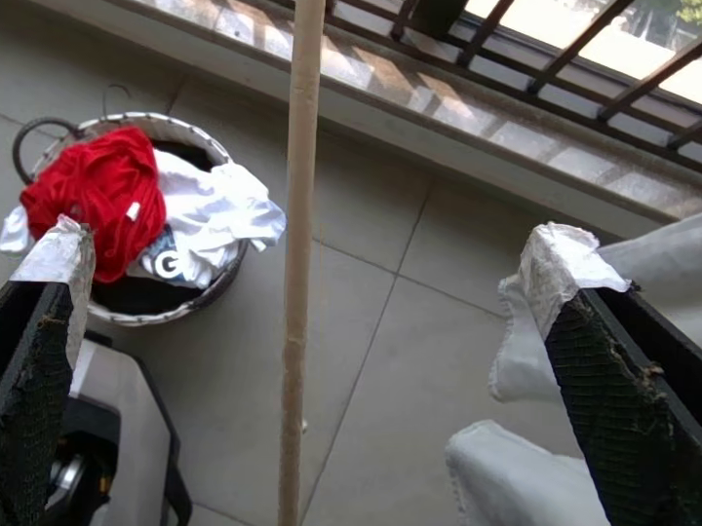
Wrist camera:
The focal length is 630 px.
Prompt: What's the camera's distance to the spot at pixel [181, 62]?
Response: About 135.9 cm

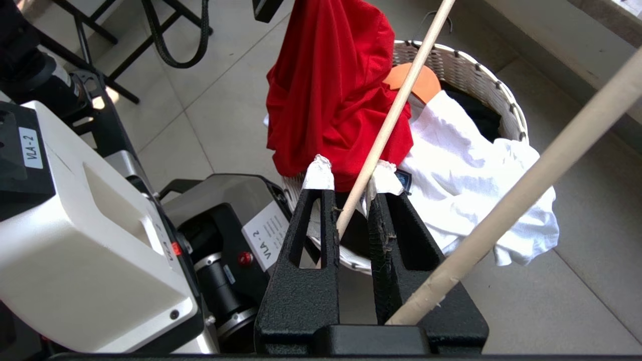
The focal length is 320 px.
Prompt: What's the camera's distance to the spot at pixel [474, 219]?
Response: About 39.6 cm

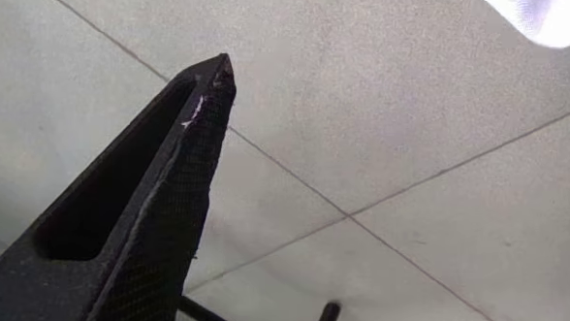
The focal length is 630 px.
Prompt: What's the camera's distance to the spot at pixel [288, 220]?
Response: About 100.1 cm

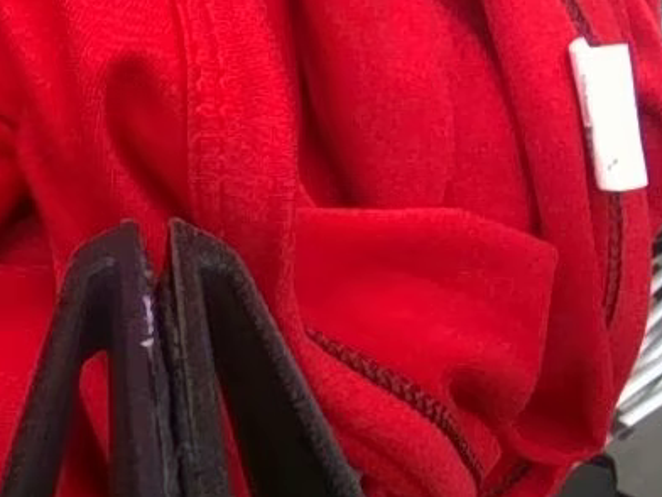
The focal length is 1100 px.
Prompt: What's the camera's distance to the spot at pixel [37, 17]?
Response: About 14.0 cm

